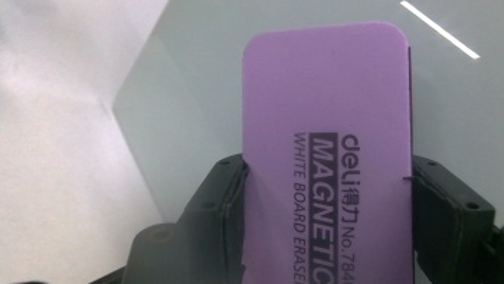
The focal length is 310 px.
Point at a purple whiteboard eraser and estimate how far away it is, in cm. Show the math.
Position in the image: (329, 248)
Edges: (249, 177), (405, 177)
Size in the image = 405 - 249 = 156 px
True size ~ 4.0 cm
Depth = focal length * true size / size in the image = 310 * 4.0 / 156 = 7.9 cm
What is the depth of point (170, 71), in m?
0.19
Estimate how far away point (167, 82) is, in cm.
18.8
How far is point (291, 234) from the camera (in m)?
0.08
